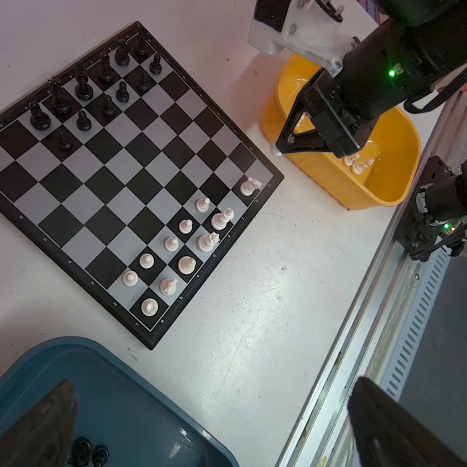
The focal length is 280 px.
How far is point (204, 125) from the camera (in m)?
0.382
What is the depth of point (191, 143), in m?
0.371
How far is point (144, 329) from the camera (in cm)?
31.0
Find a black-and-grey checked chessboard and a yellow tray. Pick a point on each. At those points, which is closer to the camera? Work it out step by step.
Black-and-grey checked chessboard: at (99, 202), depth ≈ 32.1 cm
Yellow tray: at (381, 186), depth ≈ 45.2 cm
Depths: 32.1 < 45.2
Answer: black-and-grey checked chessboard
